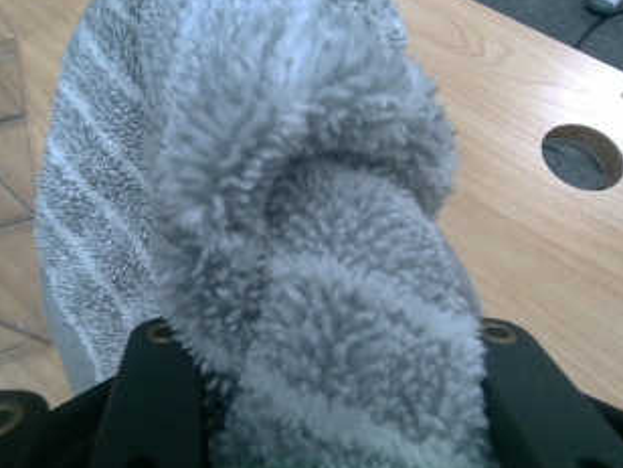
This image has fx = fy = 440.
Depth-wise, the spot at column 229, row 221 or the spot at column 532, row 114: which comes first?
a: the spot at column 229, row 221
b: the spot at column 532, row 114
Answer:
a
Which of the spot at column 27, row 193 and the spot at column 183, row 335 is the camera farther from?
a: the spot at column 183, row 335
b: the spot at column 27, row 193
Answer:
b
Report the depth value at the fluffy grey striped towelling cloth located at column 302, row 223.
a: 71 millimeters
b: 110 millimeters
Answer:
a
